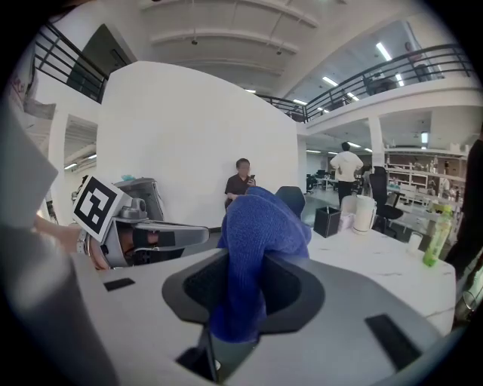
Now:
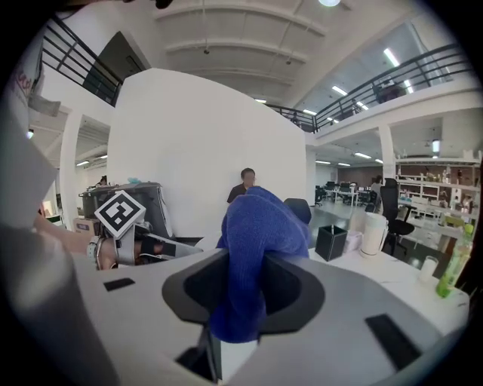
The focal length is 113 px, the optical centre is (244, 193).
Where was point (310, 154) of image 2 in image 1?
[301, 144]
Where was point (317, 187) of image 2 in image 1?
[308, 175]
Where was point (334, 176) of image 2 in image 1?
[324, 165]
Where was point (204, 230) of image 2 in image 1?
[201, 222]
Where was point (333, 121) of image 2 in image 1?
[323, 111]
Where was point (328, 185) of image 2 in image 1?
[319, 173]
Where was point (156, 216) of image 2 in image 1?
[153, 211]
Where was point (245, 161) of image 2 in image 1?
[238, 152]
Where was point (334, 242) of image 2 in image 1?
[330, 219]
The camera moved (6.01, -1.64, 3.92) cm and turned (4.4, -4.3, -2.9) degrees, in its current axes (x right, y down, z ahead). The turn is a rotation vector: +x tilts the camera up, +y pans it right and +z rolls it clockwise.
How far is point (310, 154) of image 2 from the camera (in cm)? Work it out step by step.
In image 1: (301, 144)
Lens distortion: too large to triangulate
Depth ≈ 461.9 cm
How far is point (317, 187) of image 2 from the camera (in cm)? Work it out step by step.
In image 1: (308, 175)
Lens distortion: too large to triangulate
Depth ≈ 545.1 cm
